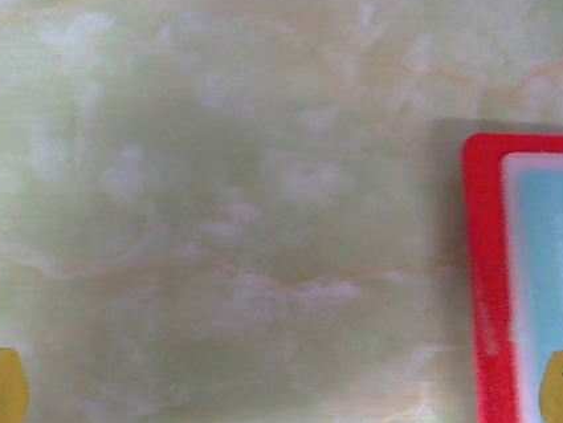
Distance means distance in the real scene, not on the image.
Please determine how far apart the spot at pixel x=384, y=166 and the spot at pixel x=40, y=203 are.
94 millimetres
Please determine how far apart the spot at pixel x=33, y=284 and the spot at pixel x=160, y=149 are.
47 millimetres
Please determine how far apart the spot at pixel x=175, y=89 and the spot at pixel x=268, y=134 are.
28 millimetres
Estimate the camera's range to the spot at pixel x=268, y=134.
145 millimetres
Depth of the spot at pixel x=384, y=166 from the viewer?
151 millimetres
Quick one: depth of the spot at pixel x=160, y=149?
139 millimetres
